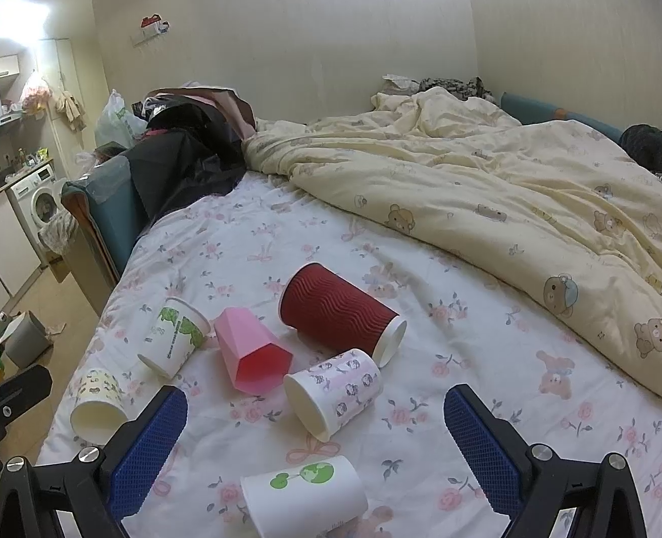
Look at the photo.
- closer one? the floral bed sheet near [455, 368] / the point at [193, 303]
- Depth-wise, of the floral bed sheet near [455, 368] and the point at [193, 303], the nearer is the floral bed sheet near [455, 368].
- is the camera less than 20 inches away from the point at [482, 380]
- Yep
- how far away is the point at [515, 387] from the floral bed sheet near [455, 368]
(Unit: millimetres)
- As the crow flies, the floral bed sheet near [455, 368] to the point at [515, 387] is 71 millimetres.
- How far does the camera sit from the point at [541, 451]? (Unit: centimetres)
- In camera coordinates, the point at [541, 451] has a depth of 6.0 centimetres.
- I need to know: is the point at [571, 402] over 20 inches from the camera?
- Nope
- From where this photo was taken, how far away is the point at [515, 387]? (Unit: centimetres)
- The depth of the point at [515, 387] is 26.3 centimetres.
